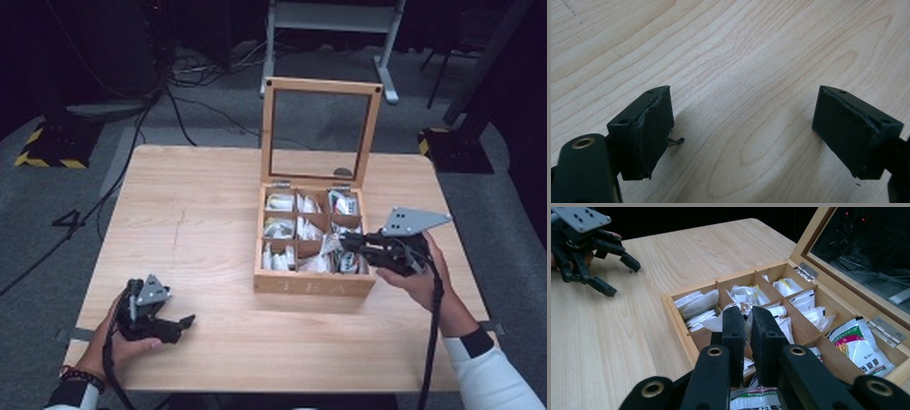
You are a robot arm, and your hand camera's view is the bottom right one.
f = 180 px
I'd like the distance from the camera to the surface at column 809, row 267.
Answer:
~0.302 m
How far does the surface at column 635, row 318 lie from the point of view of this shot?
Answer:
~0.307 m
what depth is the surface at column 788, row 338 at
Answer:
~0.245 m
Verify: the surface at column 724, row 230 has smaller depth from the camera than the surface at column 818, row 271. (Y/N)
Answer:
N
